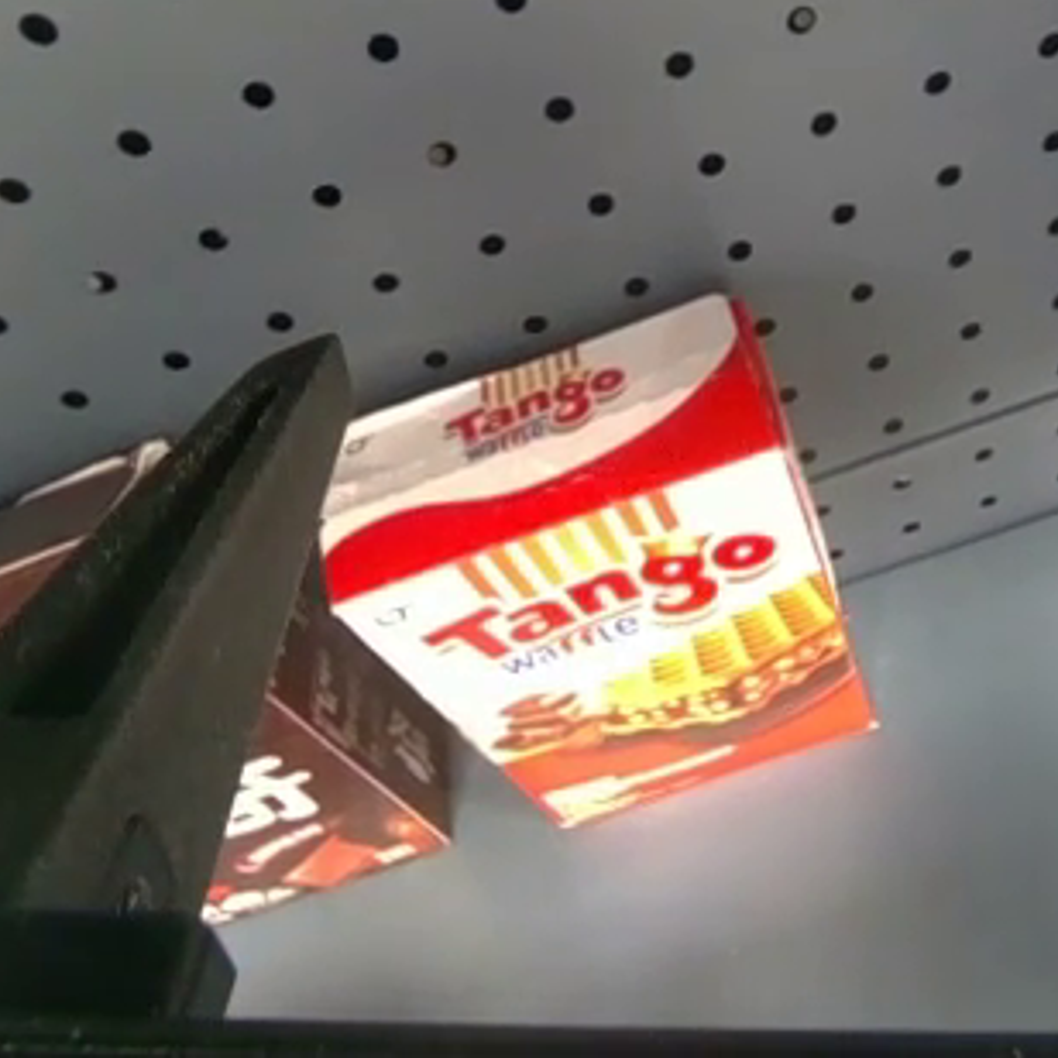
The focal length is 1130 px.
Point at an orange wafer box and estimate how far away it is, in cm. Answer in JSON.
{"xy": [578, 571], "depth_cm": 24.0}
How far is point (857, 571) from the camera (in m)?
0.35
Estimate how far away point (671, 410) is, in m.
0.23
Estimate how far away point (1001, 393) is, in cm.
30.8
